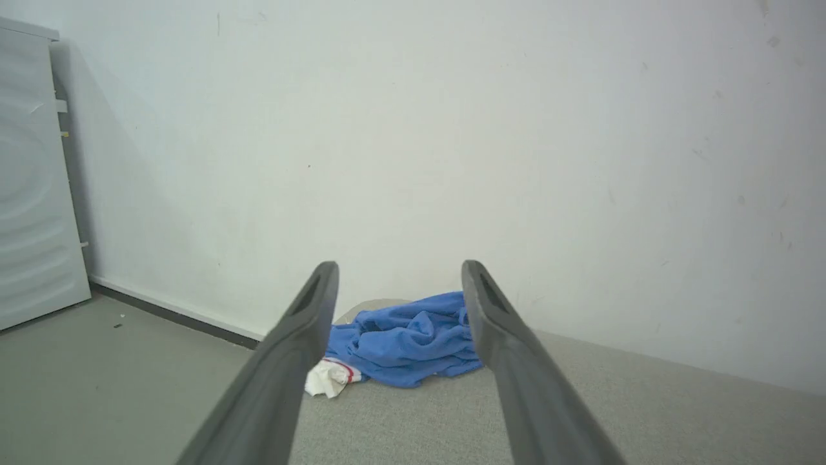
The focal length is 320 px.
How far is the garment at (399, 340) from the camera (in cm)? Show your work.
True size ≈ 9.4 cm
Edge pixels: (392, 307), (409, 387)
Apparent size = sqrt((409 - 392)^2 + (387 - 307)^2) = 82 px
Distance from the camera = focal length * true size / apparent size = 320 * 9.4 / 82 = 36.7 cm
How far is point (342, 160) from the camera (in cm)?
73.3
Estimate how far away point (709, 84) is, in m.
0.49
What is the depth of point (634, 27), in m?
0.51
